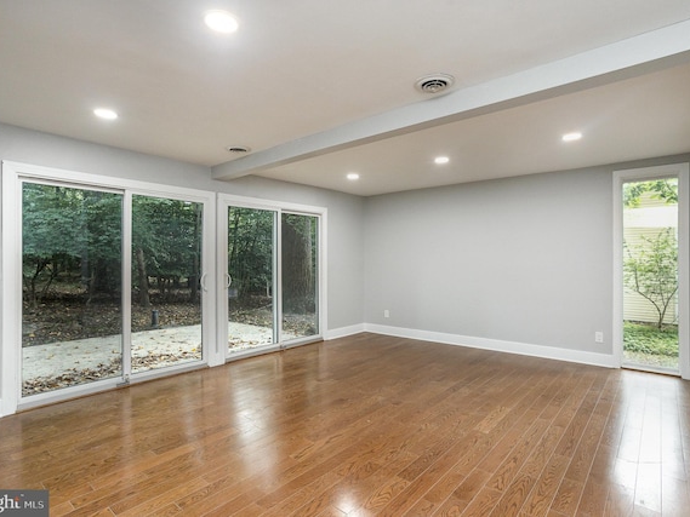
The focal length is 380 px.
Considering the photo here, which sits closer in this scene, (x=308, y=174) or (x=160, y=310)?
(x=160, y=310)

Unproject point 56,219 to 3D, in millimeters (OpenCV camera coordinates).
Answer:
(-2684, -361, 3594)

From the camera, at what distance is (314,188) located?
235 inches

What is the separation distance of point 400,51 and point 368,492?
243cm

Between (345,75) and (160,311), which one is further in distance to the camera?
(160,311)

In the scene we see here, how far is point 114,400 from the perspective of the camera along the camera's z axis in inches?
141

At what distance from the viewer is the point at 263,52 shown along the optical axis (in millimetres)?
2092

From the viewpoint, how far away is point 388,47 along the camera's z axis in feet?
6.67

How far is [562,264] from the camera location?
4.82 metres

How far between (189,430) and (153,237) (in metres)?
2.24

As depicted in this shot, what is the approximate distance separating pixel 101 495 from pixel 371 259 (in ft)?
17.1

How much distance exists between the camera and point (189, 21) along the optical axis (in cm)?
182

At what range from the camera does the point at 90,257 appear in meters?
3.79

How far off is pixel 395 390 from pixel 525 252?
275 centimetres

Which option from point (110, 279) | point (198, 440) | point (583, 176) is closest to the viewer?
point (198, 440)

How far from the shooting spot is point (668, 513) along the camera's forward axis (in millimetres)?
1886

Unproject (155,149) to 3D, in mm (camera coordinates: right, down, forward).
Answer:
(-1949, -1126, 3961)

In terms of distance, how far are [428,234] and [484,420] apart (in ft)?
11.5

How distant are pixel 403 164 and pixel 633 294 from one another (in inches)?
124

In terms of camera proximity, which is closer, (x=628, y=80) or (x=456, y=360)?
(x=628, y=80)

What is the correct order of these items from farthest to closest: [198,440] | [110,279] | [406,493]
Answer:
1. [110,279]
2. [198,440]
3. [406,493]

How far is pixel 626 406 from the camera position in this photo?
3.26 m

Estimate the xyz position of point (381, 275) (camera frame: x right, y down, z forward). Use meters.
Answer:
(0.65, 0.30, 6.68)
